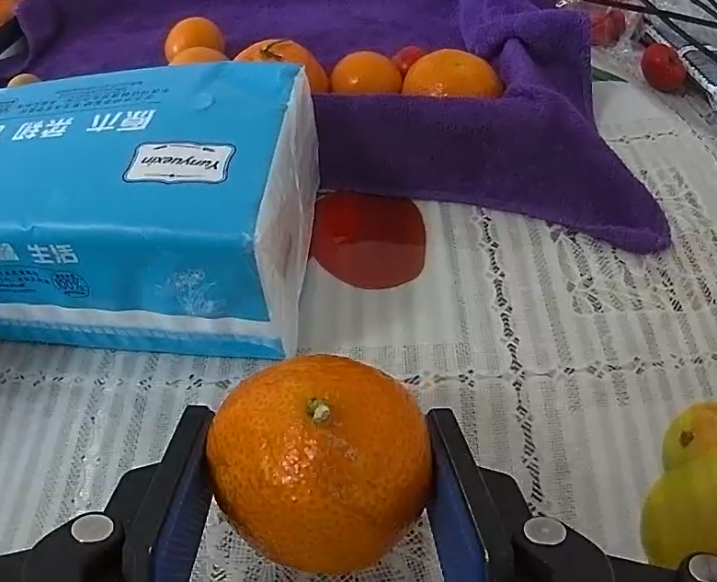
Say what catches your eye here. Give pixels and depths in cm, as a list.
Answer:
- small red fruit [410, 58]: 23.8 cm

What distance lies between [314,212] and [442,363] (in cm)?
7.9

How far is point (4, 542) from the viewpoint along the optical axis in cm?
12.3

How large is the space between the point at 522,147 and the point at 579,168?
0.074 ft

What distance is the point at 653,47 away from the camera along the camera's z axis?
0.874 feet

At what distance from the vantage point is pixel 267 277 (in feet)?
0.437

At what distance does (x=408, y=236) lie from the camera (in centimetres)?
19.8

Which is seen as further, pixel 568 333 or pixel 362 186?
pixel 362 186

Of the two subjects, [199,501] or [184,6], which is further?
[184,6]

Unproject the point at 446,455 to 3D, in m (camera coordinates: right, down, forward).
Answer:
(0.016, 0.030, 0.099)

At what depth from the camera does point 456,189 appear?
0.671ft

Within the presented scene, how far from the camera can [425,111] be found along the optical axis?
7.45 inches

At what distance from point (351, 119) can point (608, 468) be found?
0.141 metres

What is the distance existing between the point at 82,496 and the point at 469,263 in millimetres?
141

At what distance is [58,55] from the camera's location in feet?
1.071

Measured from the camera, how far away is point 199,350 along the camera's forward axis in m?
0.161

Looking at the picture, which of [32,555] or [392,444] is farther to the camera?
[392,444]

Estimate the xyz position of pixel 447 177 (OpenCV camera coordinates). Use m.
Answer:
(0.033, -0.041, 0.202)
